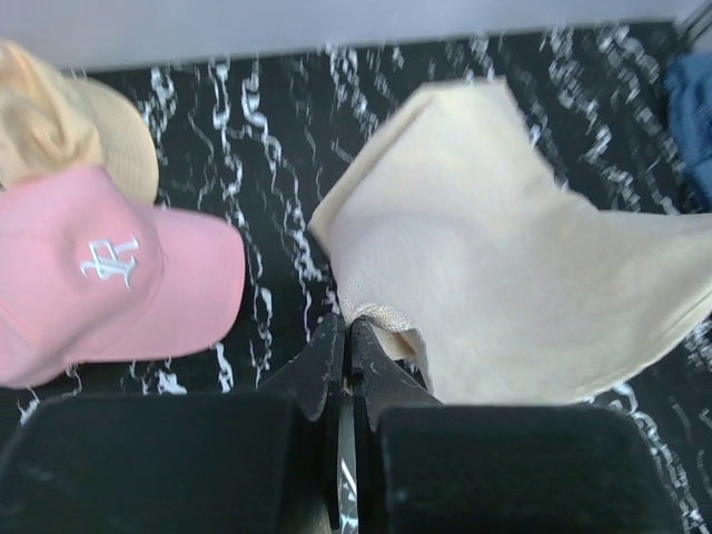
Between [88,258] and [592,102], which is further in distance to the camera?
[592,102]

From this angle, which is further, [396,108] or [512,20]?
[512,20]

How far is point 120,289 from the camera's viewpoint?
1.215ft

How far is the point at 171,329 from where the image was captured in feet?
1.36

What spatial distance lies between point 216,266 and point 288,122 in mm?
226

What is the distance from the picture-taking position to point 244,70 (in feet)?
1.85

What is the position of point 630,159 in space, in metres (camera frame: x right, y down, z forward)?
(0.384, -0.157, 0.605)

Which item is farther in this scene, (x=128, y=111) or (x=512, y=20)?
(x=512, y=20)

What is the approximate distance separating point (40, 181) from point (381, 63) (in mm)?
440

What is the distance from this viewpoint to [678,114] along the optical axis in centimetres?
63.4

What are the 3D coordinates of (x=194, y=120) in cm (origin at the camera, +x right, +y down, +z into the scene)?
(-20.1, -18.5, 52.9)

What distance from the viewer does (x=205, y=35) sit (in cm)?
53.2

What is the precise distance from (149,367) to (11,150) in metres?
0.23

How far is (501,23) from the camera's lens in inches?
25.27

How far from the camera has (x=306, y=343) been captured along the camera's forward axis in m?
0.12

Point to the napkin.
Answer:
[501,256]

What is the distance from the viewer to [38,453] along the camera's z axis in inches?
1.23

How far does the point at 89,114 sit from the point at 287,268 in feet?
0.87
